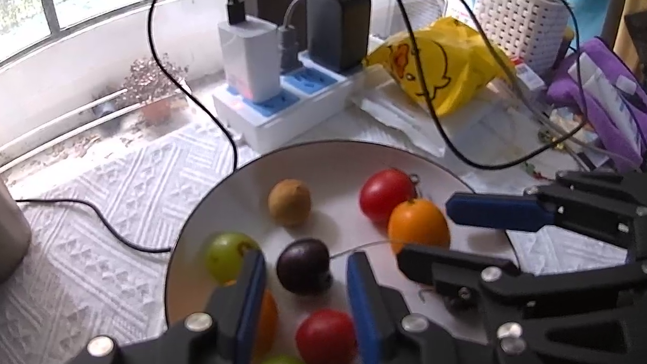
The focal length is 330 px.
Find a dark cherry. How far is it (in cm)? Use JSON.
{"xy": [304, 265], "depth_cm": 14.6}
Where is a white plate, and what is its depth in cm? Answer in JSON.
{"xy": [219, 209], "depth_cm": 17.4}
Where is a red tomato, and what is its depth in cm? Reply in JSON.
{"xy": [325, 339], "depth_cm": 12.1}
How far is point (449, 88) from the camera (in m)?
0.23
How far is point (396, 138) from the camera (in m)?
0.25
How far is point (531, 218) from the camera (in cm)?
13.0
